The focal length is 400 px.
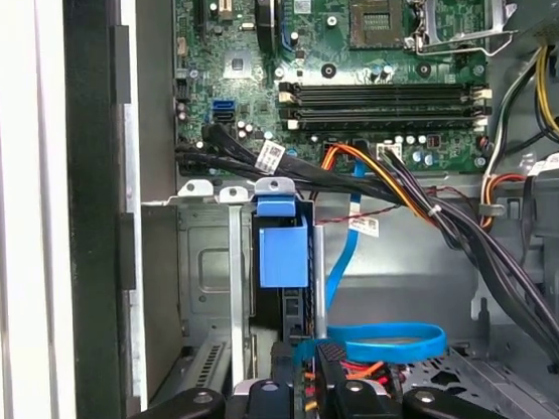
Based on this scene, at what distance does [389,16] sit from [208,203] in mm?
228

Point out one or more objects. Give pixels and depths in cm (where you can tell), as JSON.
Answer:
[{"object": "blue flat cable", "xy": [393, 343]}, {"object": "motherboard", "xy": [262, 51], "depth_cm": 30.3}, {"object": "drive cage", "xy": [207, 263], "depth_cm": 33.0}]

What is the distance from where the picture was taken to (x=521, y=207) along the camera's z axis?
0.26 metres

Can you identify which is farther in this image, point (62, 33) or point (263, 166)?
point (263, 166)

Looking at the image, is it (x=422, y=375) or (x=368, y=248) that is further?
(x=368, y=248)

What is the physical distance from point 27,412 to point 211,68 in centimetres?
32.7

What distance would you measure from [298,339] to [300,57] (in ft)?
0.73

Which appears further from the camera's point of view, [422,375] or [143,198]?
[422,375]

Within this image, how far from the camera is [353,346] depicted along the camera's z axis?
0.17 meters

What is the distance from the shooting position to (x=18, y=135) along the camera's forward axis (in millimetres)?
334

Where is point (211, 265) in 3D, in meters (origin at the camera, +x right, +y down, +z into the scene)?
(-0.056, 0.046, 0.330)

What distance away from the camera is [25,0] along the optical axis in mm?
332

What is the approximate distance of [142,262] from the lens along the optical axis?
16.7 cm

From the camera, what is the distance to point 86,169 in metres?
0.16

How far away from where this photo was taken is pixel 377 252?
335 millimetres

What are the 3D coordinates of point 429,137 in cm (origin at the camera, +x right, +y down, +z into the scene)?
(11.6, -5.6, 30.9)

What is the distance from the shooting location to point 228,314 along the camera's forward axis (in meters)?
0.33
